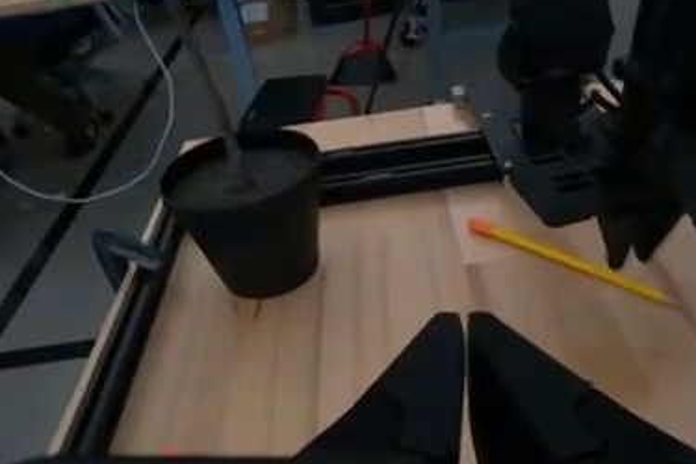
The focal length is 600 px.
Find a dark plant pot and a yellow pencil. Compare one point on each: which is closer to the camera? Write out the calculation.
Dark plant pot: pixel (253, 225), depth ≈ 42.4 cm
Yellow pencil: pixel (483, 227), depth ≈ 51.8 cm
Depths: 42.4 < 51.8
Answer: dark plant pot
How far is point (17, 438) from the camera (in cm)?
144.3
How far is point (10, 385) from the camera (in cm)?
159.0
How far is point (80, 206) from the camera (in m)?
2.334
